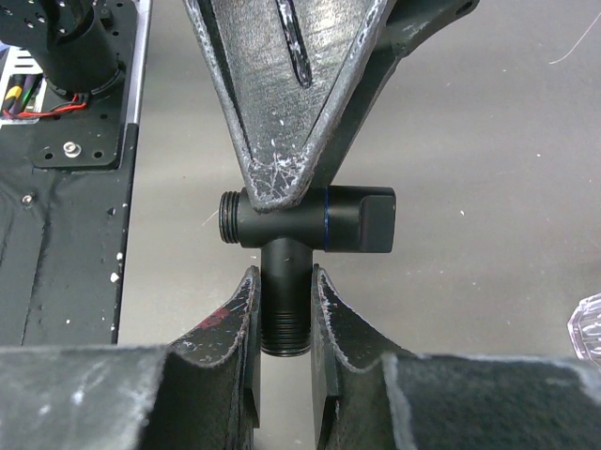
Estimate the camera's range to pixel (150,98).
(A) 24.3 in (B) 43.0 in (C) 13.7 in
(C)

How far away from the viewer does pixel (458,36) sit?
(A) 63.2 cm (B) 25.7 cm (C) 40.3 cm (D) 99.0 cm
(C)

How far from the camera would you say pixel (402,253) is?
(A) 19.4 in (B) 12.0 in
(B)

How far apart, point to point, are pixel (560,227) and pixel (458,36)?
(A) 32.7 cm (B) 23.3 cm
(B)

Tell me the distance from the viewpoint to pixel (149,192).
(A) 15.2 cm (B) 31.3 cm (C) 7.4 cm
(B)

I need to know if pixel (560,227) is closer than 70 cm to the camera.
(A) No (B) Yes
(B)

